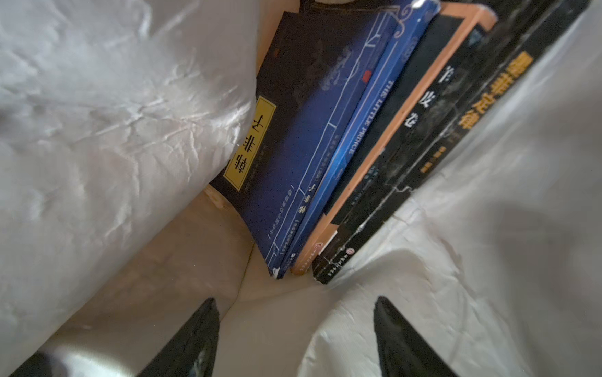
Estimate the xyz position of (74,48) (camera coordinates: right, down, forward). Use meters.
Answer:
(-0.056, -0.032, 0.054)

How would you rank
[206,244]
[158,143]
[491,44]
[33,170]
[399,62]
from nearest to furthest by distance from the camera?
1. [33,170]
2. [158,143]
3. [491,44]
4. [399,62]
5. [206,244]

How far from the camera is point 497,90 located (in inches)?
4.63

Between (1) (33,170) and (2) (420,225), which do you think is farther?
(2) (420,225)

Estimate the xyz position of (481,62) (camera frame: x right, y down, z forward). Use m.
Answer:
(0.092, -0.060, 0.120)

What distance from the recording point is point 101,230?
3.61 inches

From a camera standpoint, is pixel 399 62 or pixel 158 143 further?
pixel 399 62

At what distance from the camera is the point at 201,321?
79 mm

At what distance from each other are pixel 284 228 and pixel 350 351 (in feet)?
0.287

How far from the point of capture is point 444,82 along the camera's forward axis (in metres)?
0.130

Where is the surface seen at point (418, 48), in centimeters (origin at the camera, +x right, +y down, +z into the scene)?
(6.9, -7.7, 13.7)

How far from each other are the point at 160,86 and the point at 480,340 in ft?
0.561

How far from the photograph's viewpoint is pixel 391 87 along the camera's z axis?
0.146m

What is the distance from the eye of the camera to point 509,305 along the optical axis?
11.1 cm

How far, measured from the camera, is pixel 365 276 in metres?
0.160

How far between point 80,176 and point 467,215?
0.179 m

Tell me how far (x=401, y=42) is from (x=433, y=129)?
0.051 metres

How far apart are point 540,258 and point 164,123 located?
0.173m

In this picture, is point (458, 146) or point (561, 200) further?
point (458, 146)

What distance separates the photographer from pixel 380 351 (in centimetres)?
9.2

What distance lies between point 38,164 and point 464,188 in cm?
18.4

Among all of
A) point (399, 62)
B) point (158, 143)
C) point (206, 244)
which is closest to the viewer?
point (158, 143)

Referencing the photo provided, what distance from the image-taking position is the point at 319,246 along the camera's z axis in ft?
0.620
